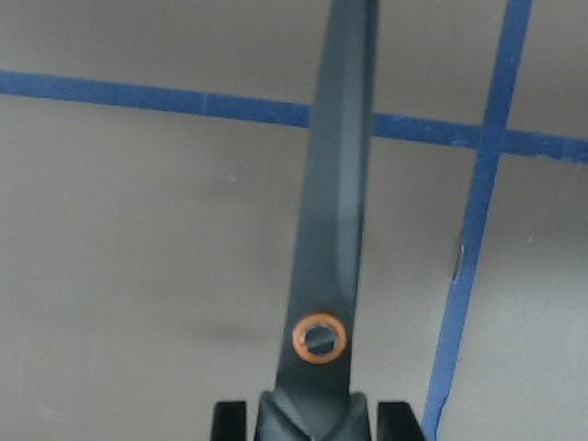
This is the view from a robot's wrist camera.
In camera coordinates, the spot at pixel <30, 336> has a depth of 32.4 cm.
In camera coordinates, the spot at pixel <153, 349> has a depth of 32.3 cm.
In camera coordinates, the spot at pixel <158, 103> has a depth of 29.8 cm.
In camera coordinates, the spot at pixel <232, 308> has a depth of 31.8 cm.
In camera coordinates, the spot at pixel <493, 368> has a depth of 32.1 cm.
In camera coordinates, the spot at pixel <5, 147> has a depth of 30.4 cm.
